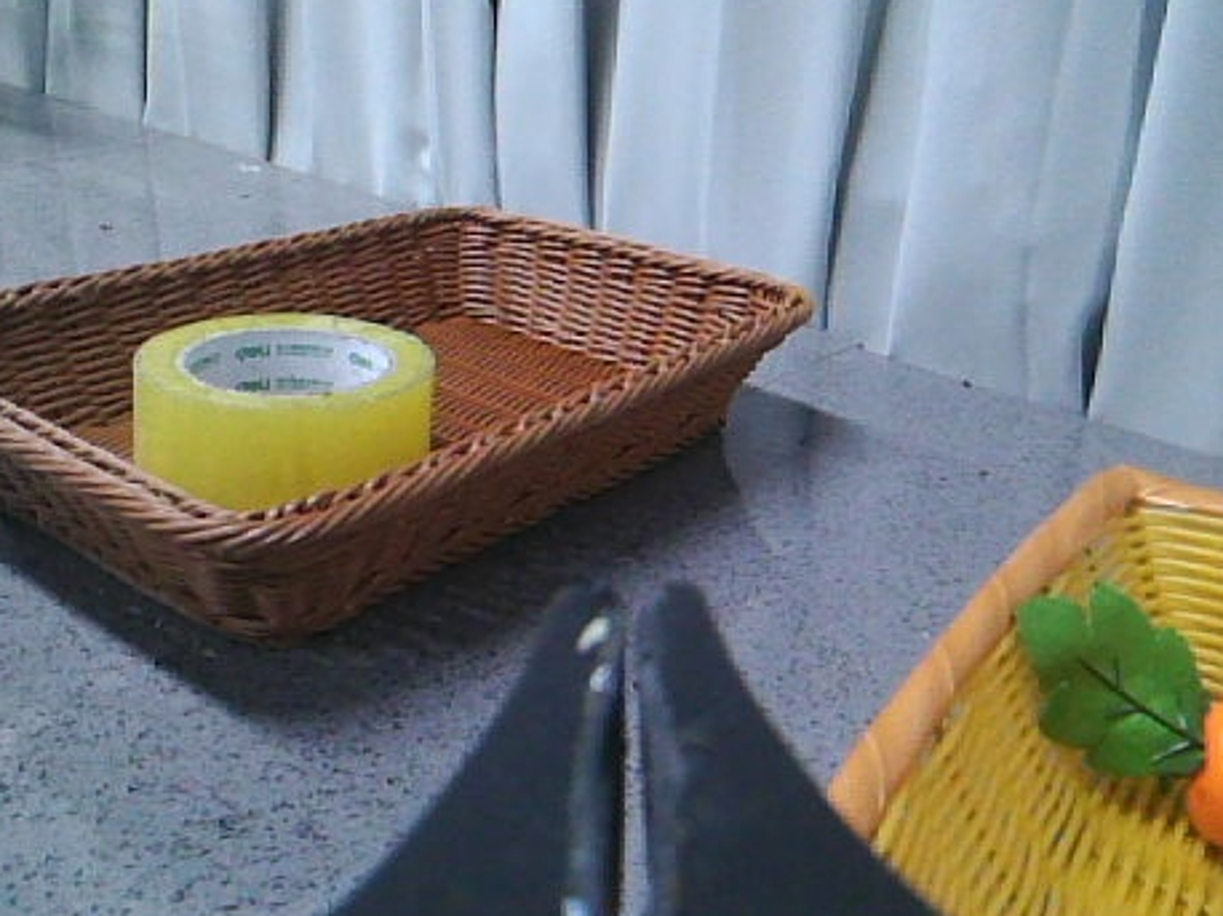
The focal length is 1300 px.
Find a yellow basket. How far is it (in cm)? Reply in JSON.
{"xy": [1077, 871], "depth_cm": 33.7}
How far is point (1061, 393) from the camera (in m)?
0.678
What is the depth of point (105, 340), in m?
0.559
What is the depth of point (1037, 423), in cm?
65.7
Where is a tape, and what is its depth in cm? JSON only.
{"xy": [265, 409], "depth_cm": 44.7}
